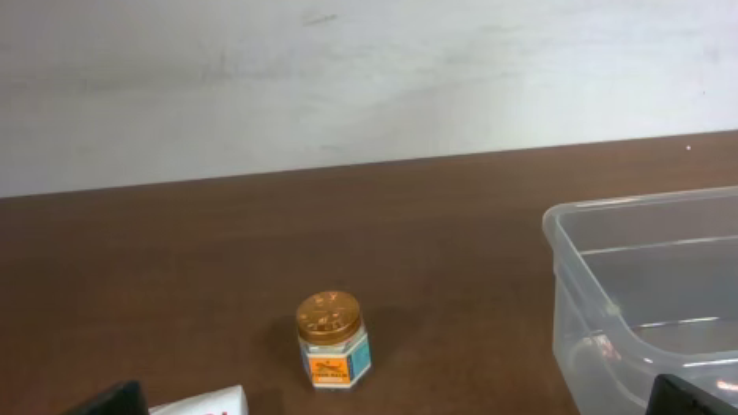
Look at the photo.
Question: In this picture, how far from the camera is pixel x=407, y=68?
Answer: 0.579 m

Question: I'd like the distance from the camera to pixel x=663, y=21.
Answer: 0.558 m

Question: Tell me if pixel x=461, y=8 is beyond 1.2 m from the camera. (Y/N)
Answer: N

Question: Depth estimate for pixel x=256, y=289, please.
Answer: 0.421 m

